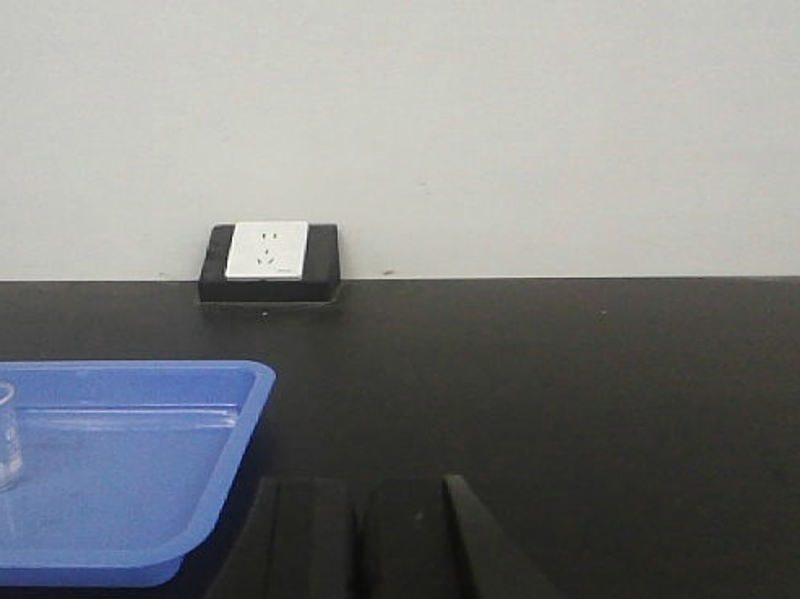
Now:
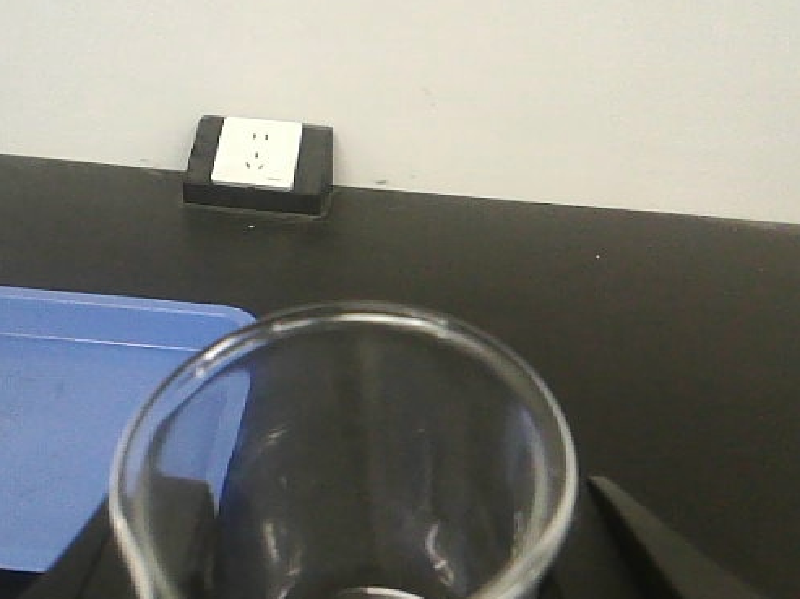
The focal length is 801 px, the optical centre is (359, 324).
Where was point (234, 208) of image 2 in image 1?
[248, 302]
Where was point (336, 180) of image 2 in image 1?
[345, 273]
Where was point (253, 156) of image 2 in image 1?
[264, 253]
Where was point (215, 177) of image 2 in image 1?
[228, 274]
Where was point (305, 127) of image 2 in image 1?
[311, 225]
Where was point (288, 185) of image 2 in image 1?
[297, 275]
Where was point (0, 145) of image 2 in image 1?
[26, 272]
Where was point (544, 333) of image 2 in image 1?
[560, 372]
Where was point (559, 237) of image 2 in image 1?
[566, 301]
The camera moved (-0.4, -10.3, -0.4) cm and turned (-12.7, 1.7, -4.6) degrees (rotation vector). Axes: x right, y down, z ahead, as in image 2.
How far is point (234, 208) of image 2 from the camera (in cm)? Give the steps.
Same point in image 1: (248, 302)
Lens distortion: small
Without the rotation = (248, 302) rotated by (12.7, -1.7, 4.6) degrees = (229, 110)
Parallax in y = 110 - 208 = -98 px
Pixels from centre = 110 - 324 = -214 px
Depth = (focal length * move down - pixels from centre * move ahead) / parallax = (801 * (-10.3) - (-214) * (-0.4)) / (-98) = (-8250.3 - 85.6) / (-98) = -8335.9 / (-98) = 85.1 cm
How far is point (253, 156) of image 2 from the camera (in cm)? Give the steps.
Same point in image 1: (264, 253)
Lens distortion: small
Without the rotation = (264, 253) rotated by (12.7, -1.7, 4.6) degrees = (248, 58)
Parallax in y = 58 - 156 = -98 px
Pixels from centre = 58 - 324 = -266 px
Depth = (focal length * move down - pixels from centre * move ahead) / parallax = (801 * (-10.3) - (-266) * (-0.4)) / (-98) = (-8250.3 - 106.4) / (-98) = -8356.7 / (-98) = 85.3 cm
